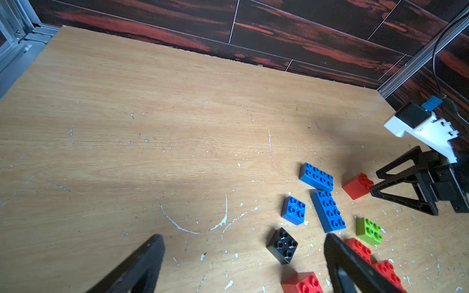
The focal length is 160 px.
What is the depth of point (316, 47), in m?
0.534
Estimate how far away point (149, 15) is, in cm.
40.5
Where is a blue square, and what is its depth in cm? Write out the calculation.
Pixel: (293, 209)
Opposite edges: (288, 220), (299, 201)
Size in pixels = √((299 - 288)² + (220 - 201)²) = 22 px
True size ≈ 3.5 cm
Distance from the camera = focal length × true size / size in pixels = 160 × 3.5 / 22 = 25.5 cm
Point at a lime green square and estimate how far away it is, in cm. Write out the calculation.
Pixel: (368, 229)
Opposite edges: (356, 231), (380, 230)
Size in pixels = √((380 - 356)² + (231 - 230)²) = 24 px
True size ≈ 4.2 cm
Distance from the camera = focal length × true size / size in pixels = 160 × 4.2 / 24 = 28.0 cm
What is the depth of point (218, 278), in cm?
20.6
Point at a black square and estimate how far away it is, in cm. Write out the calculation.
Pixel: (282, 245)
Opposite edges: (274, 255), (292, 237)
Size in pixels = √((292 - 274)² + (255 - 237)²) = 25 px
True size ≈ 3.6 cm
Distance from the camera = focal length × true size / size in pixels = 160 × 3.6 / 25 = 23.0 cm
